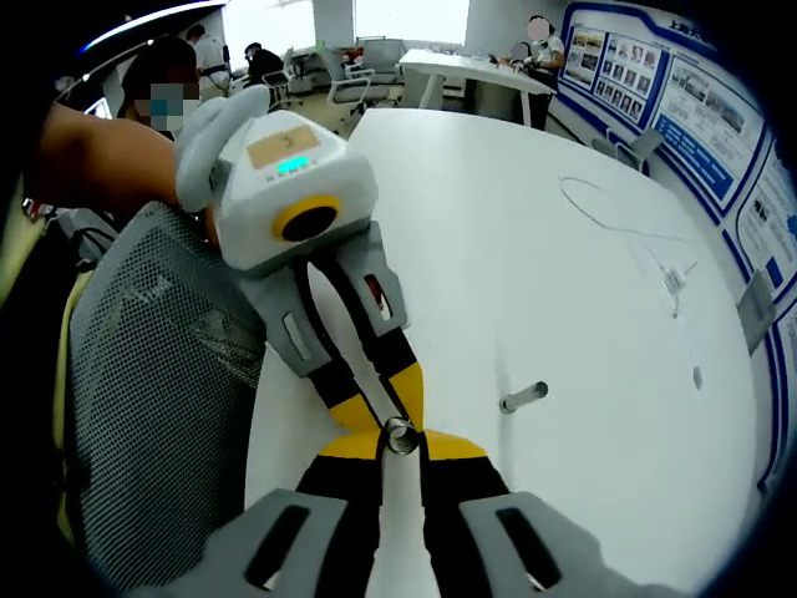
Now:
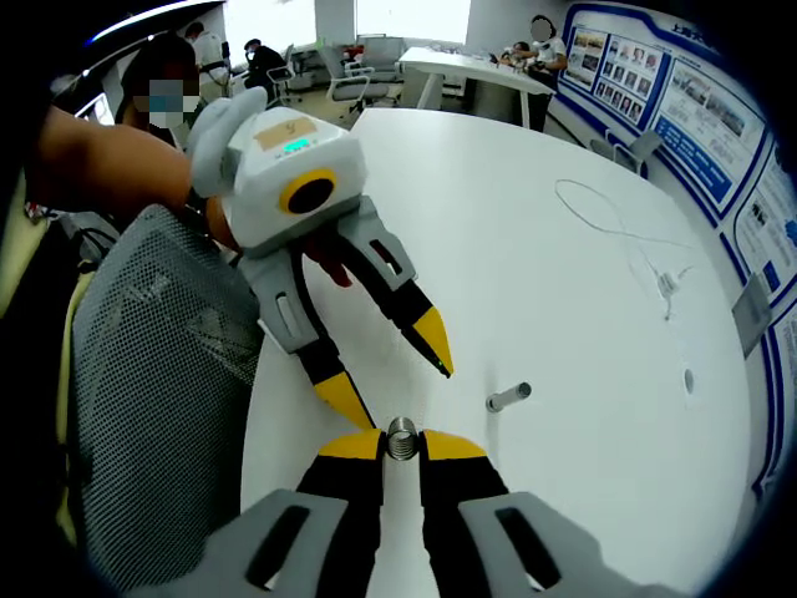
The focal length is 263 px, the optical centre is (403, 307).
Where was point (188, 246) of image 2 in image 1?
[190, 243]
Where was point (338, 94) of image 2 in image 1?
[338, 96]
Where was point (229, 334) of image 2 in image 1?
[235, 338]
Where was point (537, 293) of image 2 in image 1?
[545, 291]
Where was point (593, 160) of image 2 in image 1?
[596, 158]
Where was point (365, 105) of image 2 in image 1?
[366, 107]
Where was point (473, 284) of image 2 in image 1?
[481, 283]
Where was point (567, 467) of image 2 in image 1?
[578, 467]
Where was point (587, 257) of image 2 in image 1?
[593, 254]
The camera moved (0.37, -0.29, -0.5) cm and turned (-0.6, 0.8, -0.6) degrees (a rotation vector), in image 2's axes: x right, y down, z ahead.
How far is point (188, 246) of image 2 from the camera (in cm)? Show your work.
In image 1: (190, 243)
Lens distortion: too large to triangulate
Depth by eye: about 16.3 cm
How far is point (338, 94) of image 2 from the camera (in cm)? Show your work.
In image 1: (338, 96)
Lens distortion: too large to triangulate
Depth by eye: about 160.3 cm
